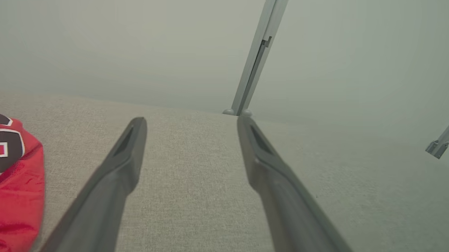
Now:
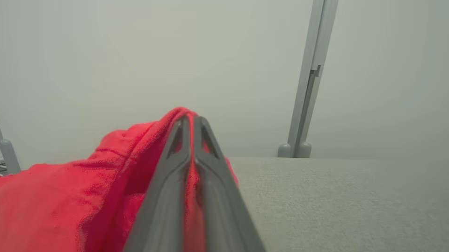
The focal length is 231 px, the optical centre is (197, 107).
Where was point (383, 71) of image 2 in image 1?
[323, 51]
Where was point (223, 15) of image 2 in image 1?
out of view
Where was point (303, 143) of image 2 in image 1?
[245, 110]
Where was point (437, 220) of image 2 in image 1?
[347, 168]
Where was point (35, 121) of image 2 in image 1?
out of view
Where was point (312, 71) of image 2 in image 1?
[263, 41]
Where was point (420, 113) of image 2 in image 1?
[346, 94]
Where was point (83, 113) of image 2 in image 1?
[14, 48]
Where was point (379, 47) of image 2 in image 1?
[324, 28]
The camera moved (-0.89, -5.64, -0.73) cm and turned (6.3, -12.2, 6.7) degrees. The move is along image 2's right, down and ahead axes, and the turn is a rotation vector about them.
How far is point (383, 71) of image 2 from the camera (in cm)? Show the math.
Same point in image 1: (323, 51)
Lens distortion: too large to triangulate
Depth by eye ≈ 68.0 cm
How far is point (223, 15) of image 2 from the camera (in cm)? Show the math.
Same point in image 1: out of view, so can't triangulate
Depth by eye ≈ 62.3 cm
